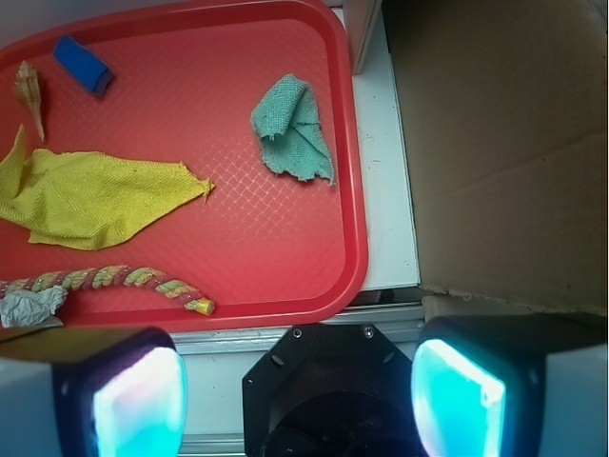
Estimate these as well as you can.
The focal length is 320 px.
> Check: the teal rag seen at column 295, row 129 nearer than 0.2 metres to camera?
no
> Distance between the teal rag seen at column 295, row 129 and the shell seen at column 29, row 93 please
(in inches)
around 10.0 inches
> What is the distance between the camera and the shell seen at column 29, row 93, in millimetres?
around 271 millimetres
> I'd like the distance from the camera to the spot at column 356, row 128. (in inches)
around 11.0 inches
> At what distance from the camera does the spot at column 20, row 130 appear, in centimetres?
around 26.9 centimetres
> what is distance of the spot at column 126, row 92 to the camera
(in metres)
around 0.292 metres
